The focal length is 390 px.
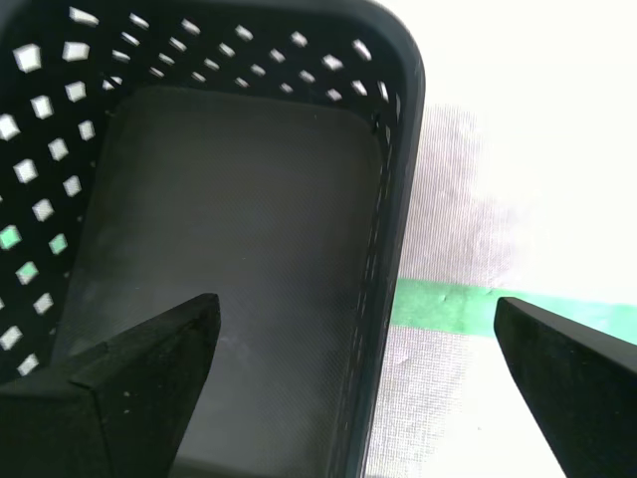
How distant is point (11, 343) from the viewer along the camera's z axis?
0.14 m

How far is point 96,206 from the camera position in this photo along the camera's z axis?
164 millimetres

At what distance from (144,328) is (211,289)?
0.08 m

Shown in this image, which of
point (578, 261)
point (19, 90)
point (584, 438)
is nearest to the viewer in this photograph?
point (584, 438)

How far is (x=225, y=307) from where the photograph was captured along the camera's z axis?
0.511ft

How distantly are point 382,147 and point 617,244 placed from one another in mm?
99

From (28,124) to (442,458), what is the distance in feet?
0.63

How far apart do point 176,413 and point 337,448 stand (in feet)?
0.28

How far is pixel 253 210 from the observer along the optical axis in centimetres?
15.9

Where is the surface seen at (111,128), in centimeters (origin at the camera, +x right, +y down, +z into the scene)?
(-9.4, -4.9, 16.7)

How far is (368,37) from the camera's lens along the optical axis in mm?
111

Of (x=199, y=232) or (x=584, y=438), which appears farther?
(x=199, y=232)

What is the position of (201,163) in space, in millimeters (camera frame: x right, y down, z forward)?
(-53, -33, 163)

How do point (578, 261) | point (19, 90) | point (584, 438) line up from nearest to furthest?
point (584, 438), point (19, 90), point (578, 261)

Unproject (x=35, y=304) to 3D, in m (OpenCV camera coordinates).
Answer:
(-0.112, 0.024, 0.146)

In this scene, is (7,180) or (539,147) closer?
(7,180)

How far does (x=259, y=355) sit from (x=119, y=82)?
12.7cm

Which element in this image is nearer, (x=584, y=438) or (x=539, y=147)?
(x=584, y=438)

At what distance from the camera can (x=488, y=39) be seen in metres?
0.16

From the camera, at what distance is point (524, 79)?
0.16m

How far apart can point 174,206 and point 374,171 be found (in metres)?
0.09

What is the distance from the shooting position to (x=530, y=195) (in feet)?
0.50

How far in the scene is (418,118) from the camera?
103mm
